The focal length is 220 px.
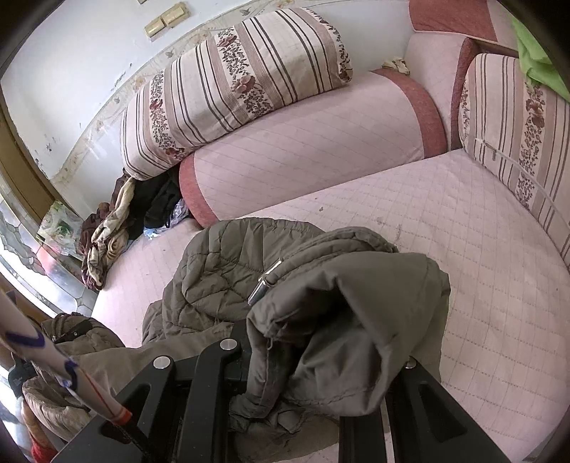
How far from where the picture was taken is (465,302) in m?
0.23

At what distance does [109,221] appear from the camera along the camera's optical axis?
2.090 ft

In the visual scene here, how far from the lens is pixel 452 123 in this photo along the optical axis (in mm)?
387

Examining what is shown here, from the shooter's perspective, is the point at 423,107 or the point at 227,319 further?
the point at 423,107

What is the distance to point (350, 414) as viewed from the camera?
1.87 inches

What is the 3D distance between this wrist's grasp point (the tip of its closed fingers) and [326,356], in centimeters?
7.0

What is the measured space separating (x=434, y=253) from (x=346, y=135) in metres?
0.33

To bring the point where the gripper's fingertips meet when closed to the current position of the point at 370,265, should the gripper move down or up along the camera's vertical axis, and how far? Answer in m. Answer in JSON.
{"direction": "up", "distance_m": 0.029}

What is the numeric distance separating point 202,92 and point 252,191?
1.013 ft

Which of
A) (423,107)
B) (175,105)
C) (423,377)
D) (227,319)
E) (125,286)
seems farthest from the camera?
(125,286)

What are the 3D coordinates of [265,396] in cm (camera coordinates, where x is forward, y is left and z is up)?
(6.2, 0.6, -5.2)

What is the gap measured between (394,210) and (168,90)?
0.68m

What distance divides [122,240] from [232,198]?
1.755ft

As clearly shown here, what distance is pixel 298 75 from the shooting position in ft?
1.31

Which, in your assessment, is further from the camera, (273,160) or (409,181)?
(273,160)

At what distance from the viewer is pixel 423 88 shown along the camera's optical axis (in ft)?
1.31

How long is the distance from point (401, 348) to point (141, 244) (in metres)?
0.86

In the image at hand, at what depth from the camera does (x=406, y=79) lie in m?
0.42

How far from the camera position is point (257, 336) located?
0.07 meters

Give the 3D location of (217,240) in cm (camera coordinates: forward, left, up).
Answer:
(32.5, 9.7, 0.5)

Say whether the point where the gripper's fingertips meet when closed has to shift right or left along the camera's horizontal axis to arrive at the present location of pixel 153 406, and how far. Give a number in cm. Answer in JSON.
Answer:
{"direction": "left", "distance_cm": 3.8}

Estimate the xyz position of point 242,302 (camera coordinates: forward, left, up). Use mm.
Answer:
(295, 55, -80)

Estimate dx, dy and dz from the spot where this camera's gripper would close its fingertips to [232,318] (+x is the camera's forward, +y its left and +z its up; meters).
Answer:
(0.153, 0.068, -0.064)

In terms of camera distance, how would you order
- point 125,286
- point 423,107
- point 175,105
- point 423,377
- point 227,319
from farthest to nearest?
1. point 125,286
2. point 175,105
3. point 423,107
4. point 227,319
5. point 423,377

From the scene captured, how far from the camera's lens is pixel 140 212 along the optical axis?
0.74 metres

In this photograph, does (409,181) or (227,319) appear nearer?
(227,319)

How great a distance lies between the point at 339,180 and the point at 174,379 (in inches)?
21.46
